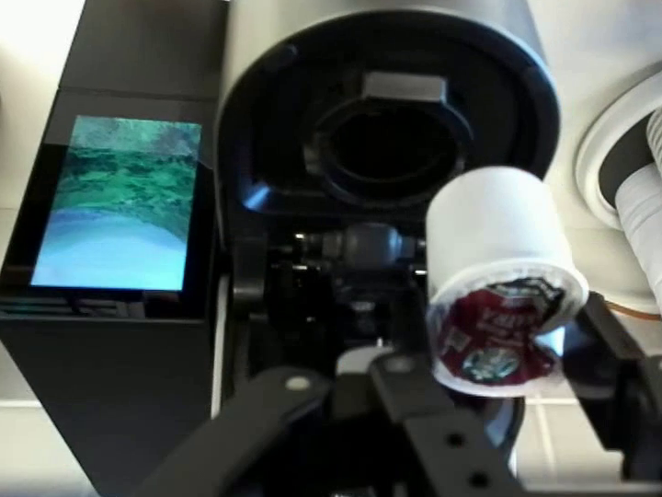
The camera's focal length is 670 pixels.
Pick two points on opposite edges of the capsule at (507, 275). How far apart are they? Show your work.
Actual span ~ 6.2 cm
Opposite edges: (507, 167), (507, 397)
Span in pixels = 397 - 167 = 230 px
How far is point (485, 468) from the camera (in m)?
0.09
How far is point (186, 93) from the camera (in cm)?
32.9
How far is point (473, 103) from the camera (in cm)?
22.8
